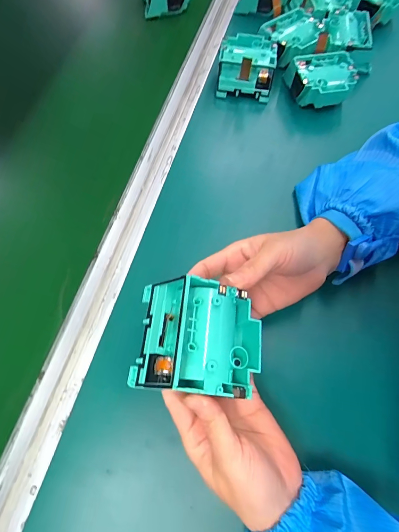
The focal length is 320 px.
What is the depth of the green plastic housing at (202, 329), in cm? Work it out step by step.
Endpoints: (128, 370), (261, 370)
Actual size ≈ 9.3 cm
Size in the image = 261 − 128 = 133 px
Depth = focal length × actual size / size in the image = 320 × 9.3 / 133 = 22.4 cm
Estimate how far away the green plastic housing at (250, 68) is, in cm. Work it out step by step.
Endpoints: (259, 34), (259, 103)
Actual size ≈ 9.3 cm
Size in the image = 103 − 34 = 69 px
Depth = focal length × actual size / size in the image = 320 × 9.3 / 69 = 43.1 cm
